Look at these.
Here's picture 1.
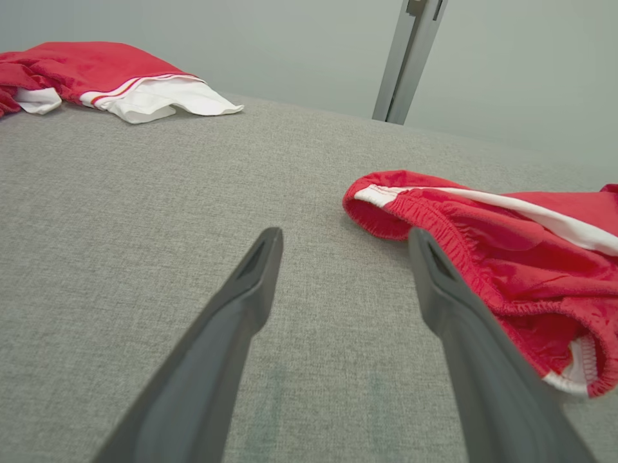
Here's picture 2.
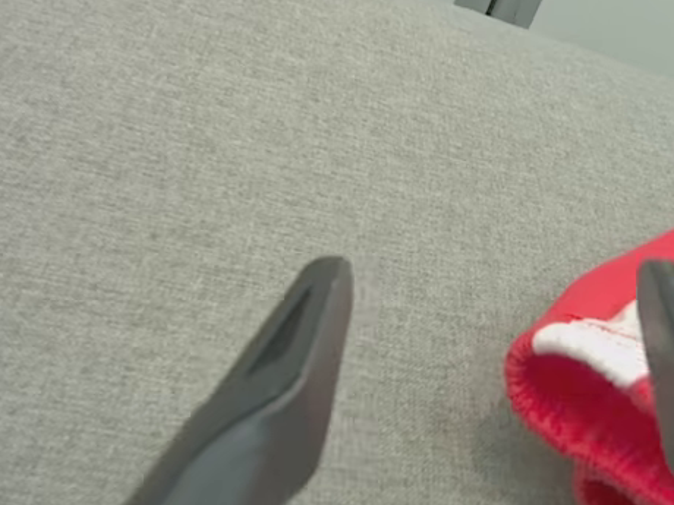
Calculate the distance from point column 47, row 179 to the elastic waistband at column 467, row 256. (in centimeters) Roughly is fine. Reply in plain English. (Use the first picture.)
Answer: My estimate is 28 centimeters.
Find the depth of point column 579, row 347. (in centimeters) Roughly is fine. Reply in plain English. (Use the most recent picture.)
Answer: Estimated at 14 centimeters.
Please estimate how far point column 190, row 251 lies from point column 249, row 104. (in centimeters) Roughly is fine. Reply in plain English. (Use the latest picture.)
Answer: It comes to 7 centimeters.
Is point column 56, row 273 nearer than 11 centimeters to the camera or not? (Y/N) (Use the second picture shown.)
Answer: N
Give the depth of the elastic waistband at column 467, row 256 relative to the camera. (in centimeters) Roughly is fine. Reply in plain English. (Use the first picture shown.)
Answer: 19 centimeters from the camera.
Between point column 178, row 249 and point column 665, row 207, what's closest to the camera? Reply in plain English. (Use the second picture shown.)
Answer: That would be point column 178, row 249.
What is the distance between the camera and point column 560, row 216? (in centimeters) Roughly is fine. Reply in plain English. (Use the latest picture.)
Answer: It's roughly 23 centimeters from the lens.
